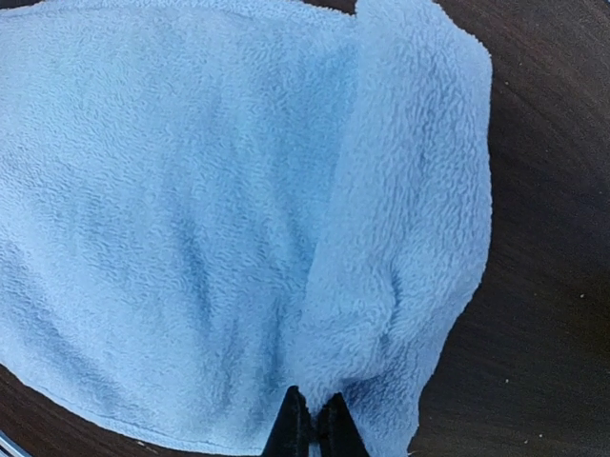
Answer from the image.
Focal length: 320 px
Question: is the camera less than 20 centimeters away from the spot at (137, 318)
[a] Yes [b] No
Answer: a

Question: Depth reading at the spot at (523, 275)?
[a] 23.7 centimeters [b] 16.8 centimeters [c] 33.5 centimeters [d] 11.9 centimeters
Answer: d

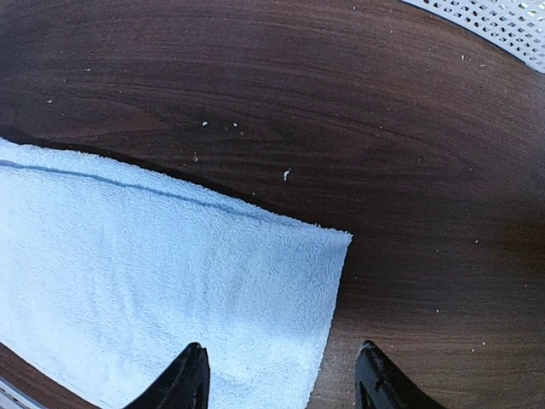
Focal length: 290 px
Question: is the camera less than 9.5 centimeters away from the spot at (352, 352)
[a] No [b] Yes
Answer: a

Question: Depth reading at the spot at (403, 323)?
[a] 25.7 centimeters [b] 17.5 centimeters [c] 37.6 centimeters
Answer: b

